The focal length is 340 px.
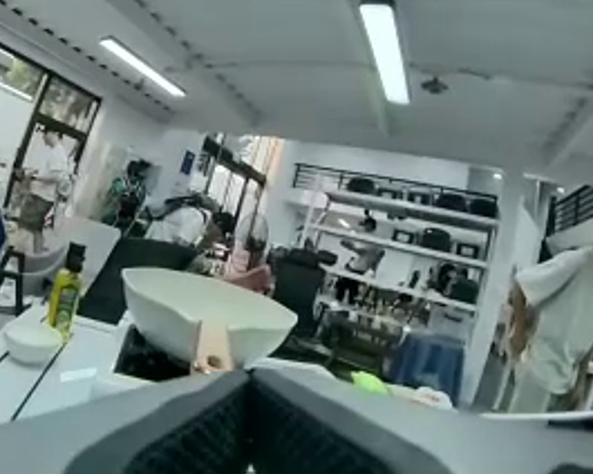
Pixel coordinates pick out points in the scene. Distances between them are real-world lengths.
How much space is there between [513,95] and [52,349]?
348.8 cm

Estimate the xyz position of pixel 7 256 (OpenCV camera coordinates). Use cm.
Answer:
(-161.9, 13.8, 151.0)

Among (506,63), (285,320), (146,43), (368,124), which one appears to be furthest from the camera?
(368,124)

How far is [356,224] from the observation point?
377.6cm

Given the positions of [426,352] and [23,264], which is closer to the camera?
[23,264]

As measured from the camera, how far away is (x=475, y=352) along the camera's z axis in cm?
324.3

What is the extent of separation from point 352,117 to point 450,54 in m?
1.652

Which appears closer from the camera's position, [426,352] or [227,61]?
[426,352]

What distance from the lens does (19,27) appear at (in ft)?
8.546

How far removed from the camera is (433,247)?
3.387 meters

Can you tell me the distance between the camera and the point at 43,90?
3123 mm

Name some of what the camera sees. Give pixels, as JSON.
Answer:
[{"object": "pan", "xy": [198, 309]}]

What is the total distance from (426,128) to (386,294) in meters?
1.939

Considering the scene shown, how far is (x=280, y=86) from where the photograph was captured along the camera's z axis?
359.6 centimetres

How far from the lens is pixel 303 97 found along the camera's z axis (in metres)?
3.742

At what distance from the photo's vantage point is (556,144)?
3.114m

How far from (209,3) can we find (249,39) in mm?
544

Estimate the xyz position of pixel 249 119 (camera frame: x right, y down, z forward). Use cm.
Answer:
(-58.8, -152.5, 418.2)
